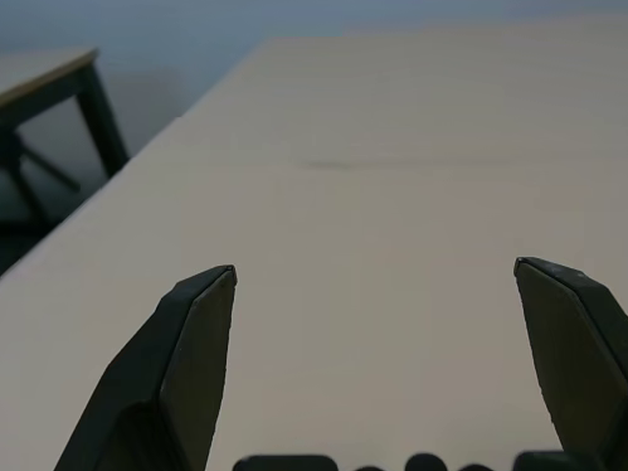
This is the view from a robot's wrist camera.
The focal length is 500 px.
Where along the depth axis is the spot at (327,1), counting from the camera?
40.3in

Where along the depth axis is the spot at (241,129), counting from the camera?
22.5in

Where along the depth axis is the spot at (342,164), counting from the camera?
18.0in

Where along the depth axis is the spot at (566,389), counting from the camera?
3.6in

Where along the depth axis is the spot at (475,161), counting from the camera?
16.8in

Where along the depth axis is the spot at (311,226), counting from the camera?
14.5in

